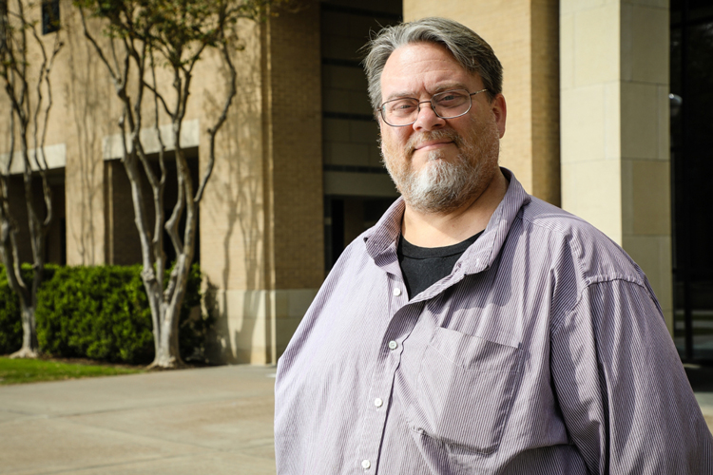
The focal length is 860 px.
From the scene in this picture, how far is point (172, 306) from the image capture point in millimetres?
12844

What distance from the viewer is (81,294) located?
47.4 feet

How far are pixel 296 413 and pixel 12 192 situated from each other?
63.6 ft

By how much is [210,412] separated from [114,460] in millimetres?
2099

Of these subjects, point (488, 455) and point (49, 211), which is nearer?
point (488, 455)

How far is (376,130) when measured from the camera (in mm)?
14398

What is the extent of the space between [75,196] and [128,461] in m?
10.6

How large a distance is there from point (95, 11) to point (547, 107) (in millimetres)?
6894

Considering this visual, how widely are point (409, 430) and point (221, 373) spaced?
1039 centimetres

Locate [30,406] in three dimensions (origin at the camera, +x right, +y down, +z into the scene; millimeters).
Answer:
(-3705, 1920, 9734)

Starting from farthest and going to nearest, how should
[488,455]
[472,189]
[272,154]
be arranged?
[272,154]
[472,189]
[488,455]

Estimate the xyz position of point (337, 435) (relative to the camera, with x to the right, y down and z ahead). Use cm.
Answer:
(-5, 52, 224)

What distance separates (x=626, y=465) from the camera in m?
1.81

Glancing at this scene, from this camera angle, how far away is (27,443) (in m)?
7.66

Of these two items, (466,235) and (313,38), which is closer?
(466,235)

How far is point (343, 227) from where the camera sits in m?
15.2

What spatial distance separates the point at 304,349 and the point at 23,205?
1923cm

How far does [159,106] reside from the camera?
14.8m

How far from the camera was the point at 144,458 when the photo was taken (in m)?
6.98

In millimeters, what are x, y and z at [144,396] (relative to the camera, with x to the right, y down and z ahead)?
(-2527, 1893, 10172)

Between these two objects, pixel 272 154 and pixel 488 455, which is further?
pixel 272 154

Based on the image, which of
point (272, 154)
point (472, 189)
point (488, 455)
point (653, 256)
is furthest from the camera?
point (272, 154)

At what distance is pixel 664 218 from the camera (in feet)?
28.2
